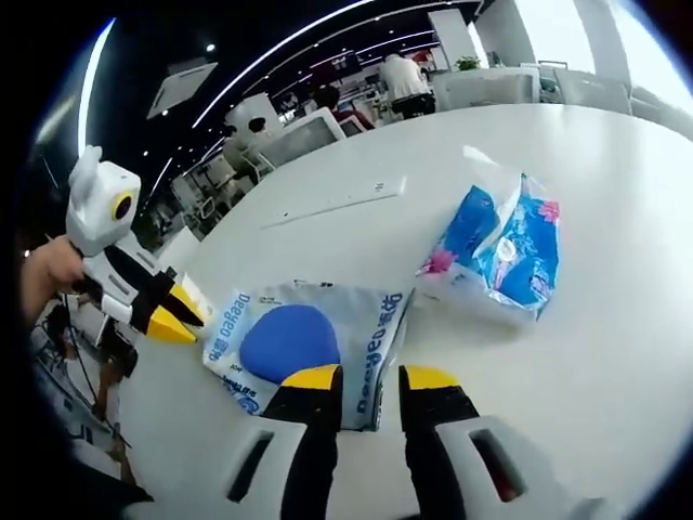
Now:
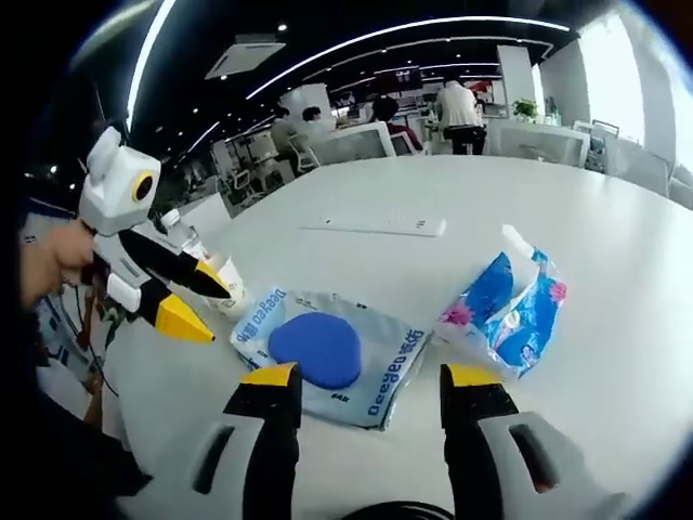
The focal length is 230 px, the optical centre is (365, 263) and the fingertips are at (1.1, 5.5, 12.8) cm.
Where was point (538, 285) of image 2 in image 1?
[524, 207]
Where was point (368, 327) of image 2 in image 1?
[339, 307]
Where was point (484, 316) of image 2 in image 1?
[469, 250]
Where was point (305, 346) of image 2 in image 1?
[276, 347]
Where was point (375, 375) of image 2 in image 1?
[356, 361]
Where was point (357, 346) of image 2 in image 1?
[331, 331]
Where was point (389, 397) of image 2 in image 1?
[374, 385]
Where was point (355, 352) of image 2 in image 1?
[329, 339]
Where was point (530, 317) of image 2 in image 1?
[527, 245]
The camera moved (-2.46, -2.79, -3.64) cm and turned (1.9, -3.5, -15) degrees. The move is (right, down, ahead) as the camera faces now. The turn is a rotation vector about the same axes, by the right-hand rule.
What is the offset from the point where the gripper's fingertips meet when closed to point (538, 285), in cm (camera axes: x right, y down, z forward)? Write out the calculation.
Same point in image 1: (524, 207)
Lens distortion: too large to triangulate
Estimated depth ≈ 19.3 cm
Right of the camera ≈ 18.5 cm
Down from the camera ≈ 2.3 cm
From the fingertips = (right, down, depth) − fingertips = (18.5, 2.3, 19.3) − (1.1, 5.5, 12.8) = (17.4, -3.2, 6.5) cm
Between the fingers? no
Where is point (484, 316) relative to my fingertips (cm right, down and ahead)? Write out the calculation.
Same point in image 1: (469, 250)
Lens distortion: too large to triangulate
Estimated depth ≈ 16.9 cm
Right of the camera ≈ 9.9 cm
Down from the camera ≈ 4.4 cm
From the fingertips = (right, down, depth) − fingertips = (9.9, 4.4, 16.9) − (1.1, 5.5, 12.8) = (8.8, -1.1, 4.1) cm
Between the fingers? no
